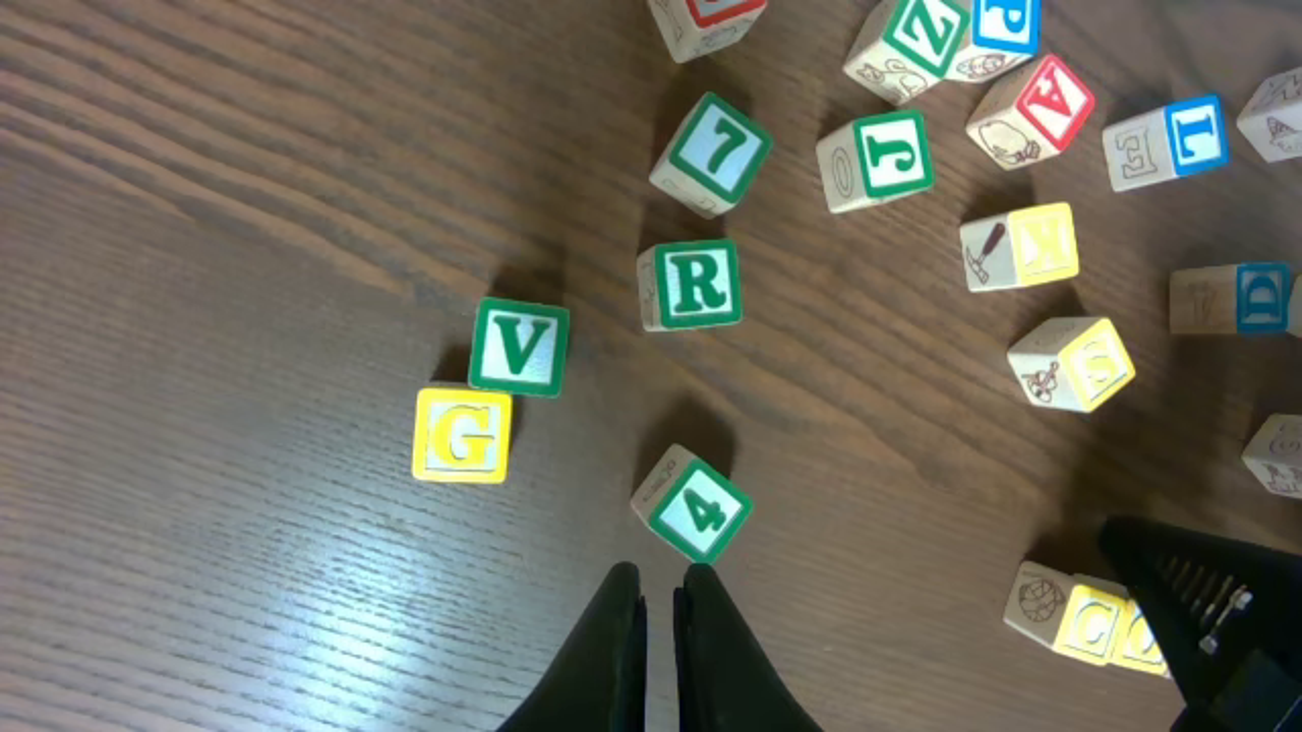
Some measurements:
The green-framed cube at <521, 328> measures 1.2 inches across.
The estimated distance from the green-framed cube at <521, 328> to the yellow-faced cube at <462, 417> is 1.4 inches.
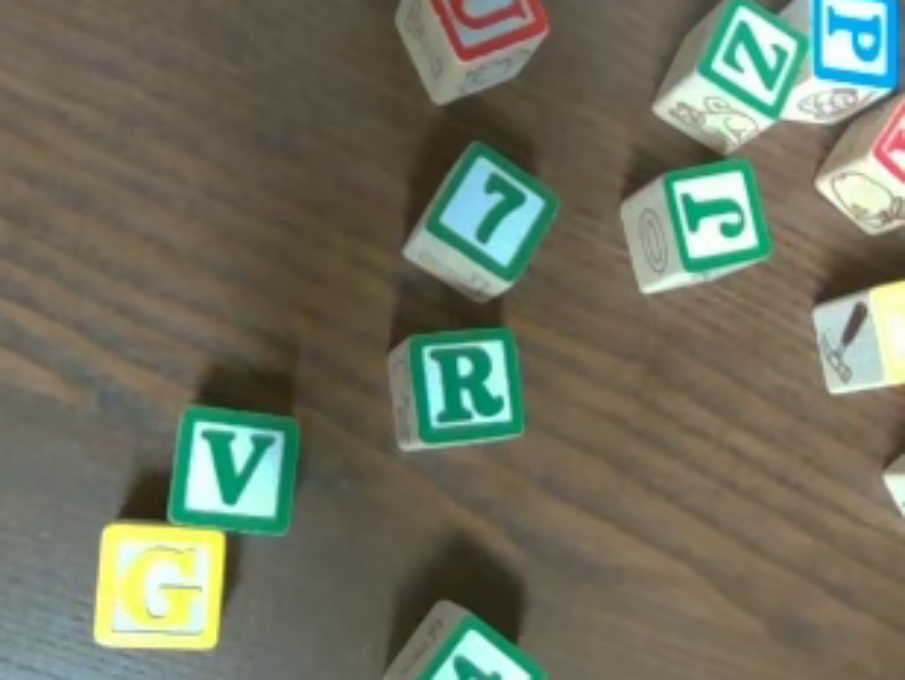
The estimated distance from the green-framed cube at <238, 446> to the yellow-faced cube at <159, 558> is 1.3 inches.
